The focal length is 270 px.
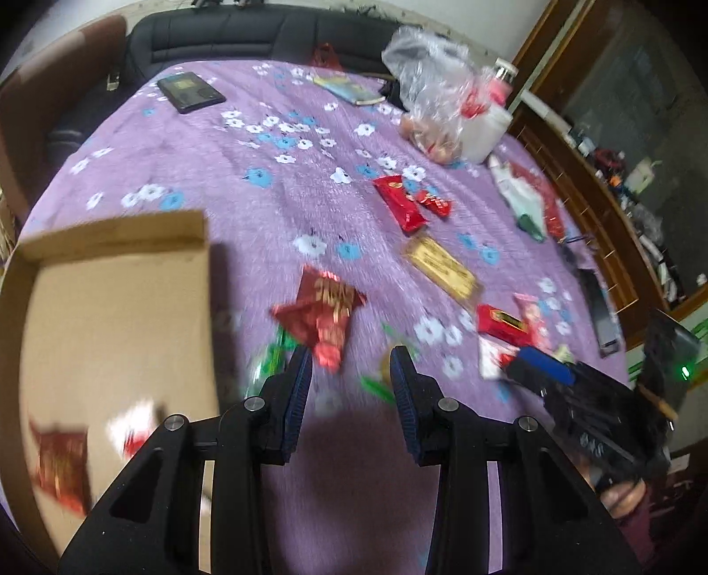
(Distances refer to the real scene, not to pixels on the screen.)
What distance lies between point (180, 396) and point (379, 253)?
0.615ft

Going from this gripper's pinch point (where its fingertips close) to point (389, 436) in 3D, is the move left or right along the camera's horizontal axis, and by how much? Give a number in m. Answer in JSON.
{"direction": "right", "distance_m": 0.026}

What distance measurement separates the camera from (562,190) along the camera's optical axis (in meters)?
0.820

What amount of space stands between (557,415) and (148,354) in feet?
0.897

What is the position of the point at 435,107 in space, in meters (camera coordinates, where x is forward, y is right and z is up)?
(0.287, 0.111, 0.238)

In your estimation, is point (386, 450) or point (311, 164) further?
point (311, 164)

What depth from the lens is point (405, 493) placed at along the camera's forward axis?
14.5 centimetres

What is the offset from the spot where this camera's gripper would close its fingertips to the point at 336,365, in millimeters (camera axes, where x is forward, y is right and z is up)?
(24, -8, -10)

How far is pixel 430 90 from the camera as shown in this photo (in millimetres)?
302

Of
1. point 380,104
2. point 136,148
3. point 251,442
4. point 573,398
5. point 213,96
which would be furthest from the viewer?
point 380,104

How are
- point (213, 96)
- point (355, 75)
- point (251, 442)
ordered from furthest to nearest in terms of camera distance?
point (355, 75) → point (213, 96) → point (251, 442)

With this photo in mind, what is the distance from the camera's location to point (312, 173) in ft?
0.834

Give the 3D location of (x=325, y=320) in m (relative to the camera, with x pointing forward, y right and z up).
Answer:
(0.162, -0.015, -0.019)

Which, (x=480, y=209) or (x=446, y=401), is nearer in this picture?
(x=446, y=401)

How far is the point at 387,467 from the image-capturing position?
153 mm

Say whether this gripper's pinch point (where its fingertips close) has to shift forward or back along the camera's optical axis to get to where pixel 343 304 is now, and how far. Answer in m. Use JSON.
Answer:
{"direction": "forward", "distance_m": 0.042}

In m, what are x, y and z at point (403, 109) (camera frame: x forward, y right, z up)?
(0.398, 0.093, 0.316)

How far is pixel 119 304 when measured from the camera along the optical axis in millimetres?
143

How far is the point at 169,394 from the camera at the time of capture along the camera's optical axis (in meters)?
0.132

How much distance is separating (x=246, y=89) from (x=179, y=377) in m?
0.412

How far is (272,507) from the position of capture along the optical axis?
0.120 metres

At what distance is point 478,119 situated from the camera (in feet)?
1.006

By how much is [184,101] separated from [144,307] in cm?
31.2

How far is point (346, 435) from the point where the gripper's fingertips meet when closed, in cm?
6.5

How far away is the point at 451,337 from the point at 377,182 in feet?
0.547

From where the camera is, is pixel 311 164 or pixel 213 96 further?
pixel 213 96

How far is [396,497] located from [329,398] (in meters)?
0.086
